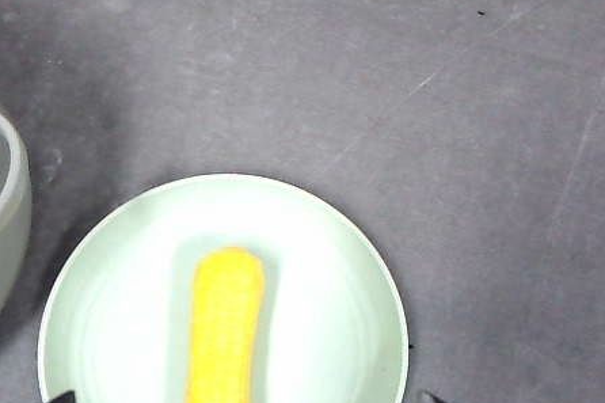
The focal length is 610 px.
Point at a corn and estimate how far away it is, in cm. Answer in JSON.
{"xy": [221, 373], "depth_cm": 31.2}
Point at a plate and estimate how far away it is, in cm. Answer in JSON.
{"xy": [346, 303], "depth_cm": 35.5}
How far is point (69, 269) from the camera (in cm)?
34.4
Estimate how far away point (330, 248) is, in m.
0.359
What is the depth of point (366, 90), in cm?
40.8
